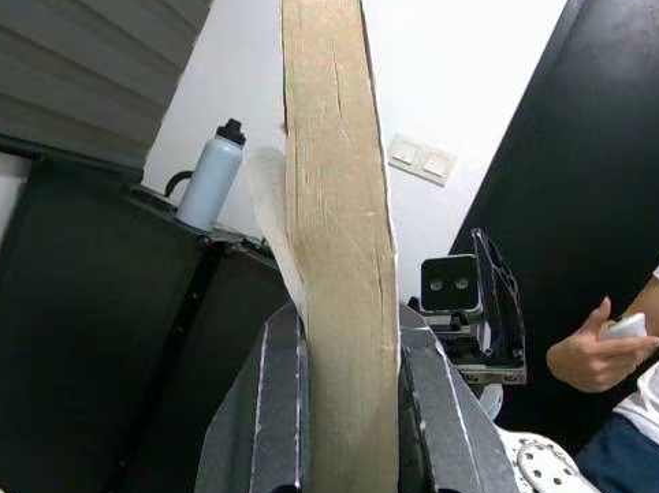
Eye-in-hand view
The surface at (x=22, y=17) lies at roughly 92.1 centimeters from the camera.
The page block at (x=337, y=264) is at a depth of 8.7 centimeters.
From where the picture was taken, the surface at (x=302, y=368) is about 8.0 centimeters away.
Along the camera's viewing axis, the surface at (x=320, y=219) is 8.9 centimeters out.
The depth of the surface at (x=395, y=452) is 7.9 centimeters.
